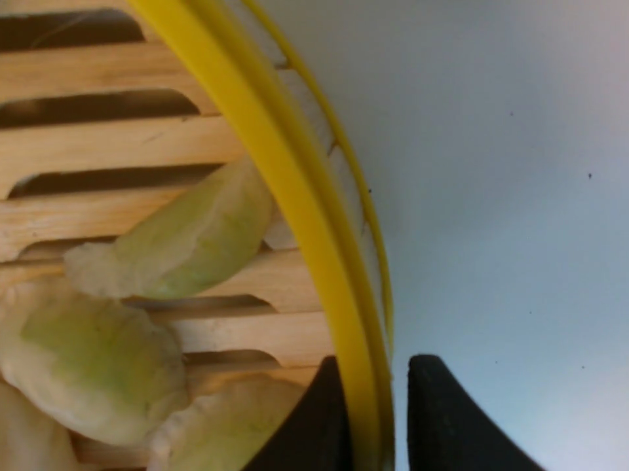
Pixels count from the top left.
A string stretched from the spot at (91, 391) to the spot at (439, 437) would measure 70 millimetres.
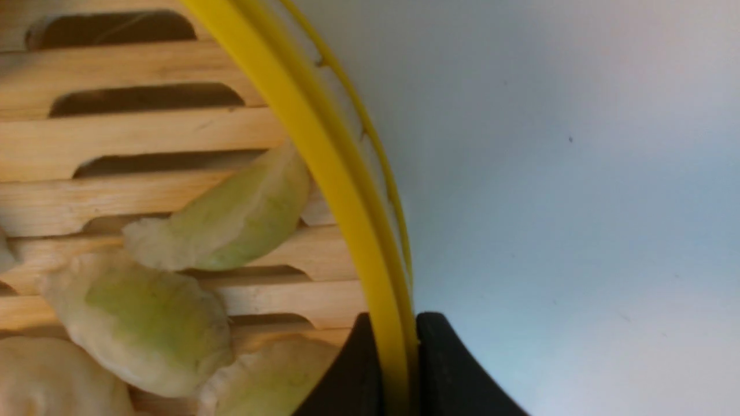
A string stretched from the spot at (265, 383) to the spot at (71, 203) would measure 62 millimetres.
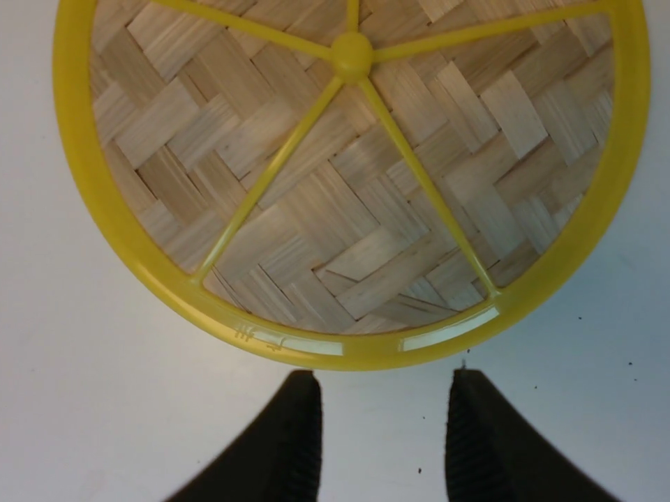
A string stretched from the spot at (656, 295) to the spot at (641, 36) would measure 102 millimetres.
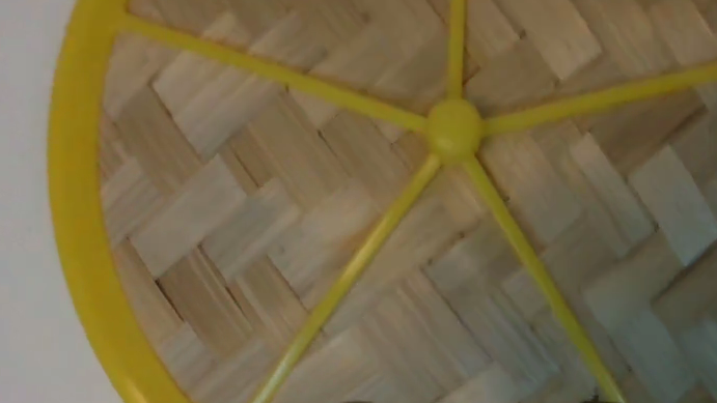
A string stretched from the spot at (464, 44) to the spot at (167, 401) would measure 123 millimetres.
